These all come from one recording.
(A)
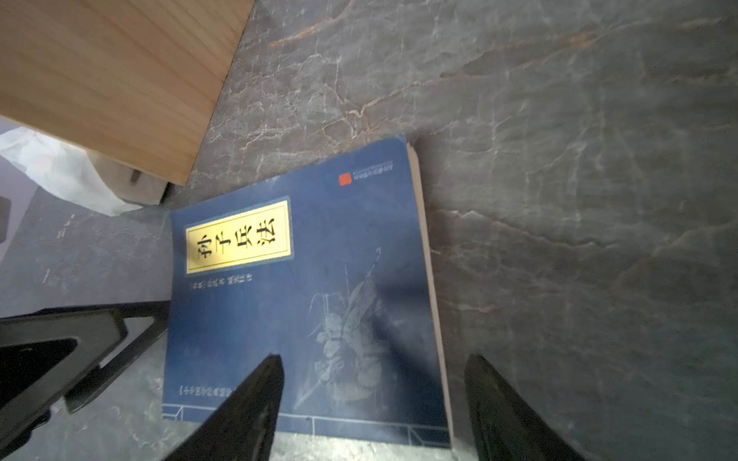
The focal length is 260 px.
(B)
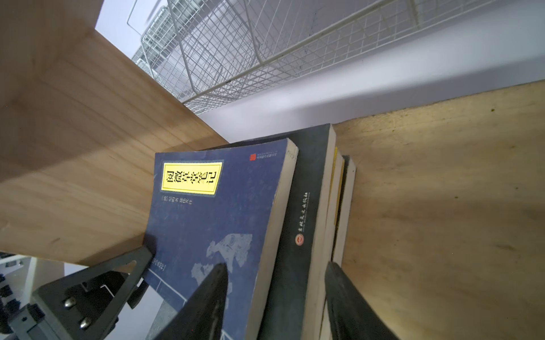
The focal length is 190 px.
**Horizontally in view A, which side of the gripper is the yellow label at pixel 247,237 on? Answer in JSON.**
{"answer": "left"}

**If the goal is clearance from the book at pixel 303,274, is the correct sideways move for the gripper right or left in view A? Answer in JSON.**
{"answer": "right"}

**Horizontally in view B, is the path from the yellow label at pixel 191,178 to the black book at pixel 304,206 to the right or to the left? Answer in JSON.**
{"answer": "right"}

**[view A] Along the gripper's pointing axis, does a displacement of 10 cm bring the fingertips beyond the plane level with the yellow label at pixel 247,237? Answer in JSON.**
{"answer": true}

